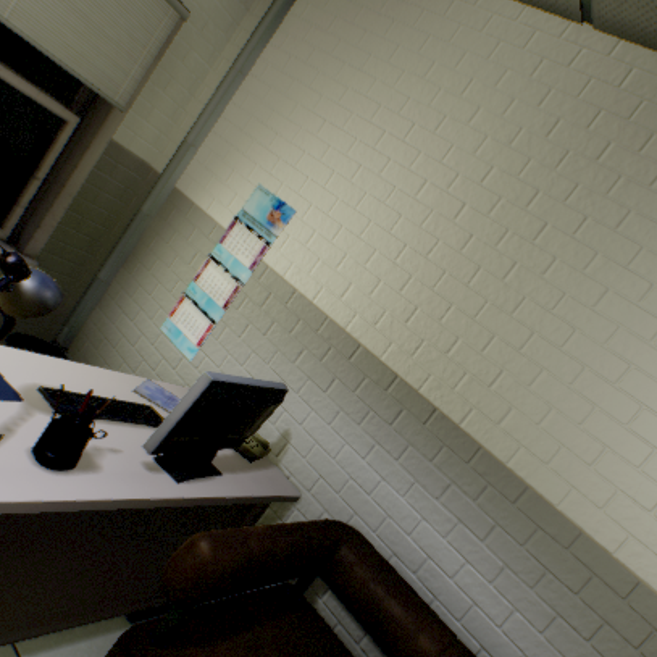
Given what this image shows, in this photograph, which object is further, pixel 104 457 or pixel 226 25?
pixel 226 25

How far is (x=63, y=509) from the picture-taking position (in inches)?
58.3

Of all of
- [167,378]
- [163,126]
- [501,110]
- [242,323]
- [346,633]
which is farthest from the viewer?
[163,126]

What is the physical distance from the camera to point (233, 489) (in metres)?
2.05

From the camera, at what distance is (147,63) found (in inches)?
129

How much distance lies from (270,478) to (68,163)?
2284mm

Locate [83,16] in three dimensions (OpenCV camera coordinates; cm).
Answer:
(-118, -151, 298)

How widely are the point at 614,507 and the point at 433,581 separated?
77 centimetres

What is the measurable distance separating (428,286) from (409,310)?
0.46 feet

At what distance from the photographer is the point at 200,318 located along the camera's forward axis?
9.93ft

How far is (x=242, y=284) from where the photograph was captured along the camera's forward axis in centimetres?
295

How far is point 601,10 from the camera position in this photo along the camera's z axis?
2.17 meters

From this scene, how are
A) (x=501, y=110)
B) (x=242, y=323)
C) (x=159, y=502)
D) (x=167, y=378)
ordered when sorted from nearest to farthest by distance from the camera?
1. (x=159, y=502)
2. (x=501, y=110)
3. (x=242, y=323)
4. (x=167, y=378)

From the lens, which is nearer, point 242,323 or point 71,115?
point 242,323

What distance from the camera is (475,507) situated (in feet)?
6.43

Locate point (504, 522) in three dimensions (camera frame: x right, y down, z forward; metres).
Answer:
(0.70, 0.77, 1.89)

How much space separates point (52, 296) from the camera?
149cm

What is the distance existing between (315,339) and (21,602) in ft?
5.02

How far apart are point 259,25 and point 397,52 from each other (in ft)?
3.22

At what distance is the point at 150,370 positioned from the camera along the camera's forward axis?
3.14 metres

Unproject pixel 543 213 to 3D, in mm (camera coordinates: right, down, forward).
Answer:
(918, -474, 2168)

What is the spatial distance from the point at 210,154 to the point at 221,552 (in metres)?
2.52

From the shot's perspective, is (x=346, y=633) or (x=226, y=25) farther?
(x=226, y=25)
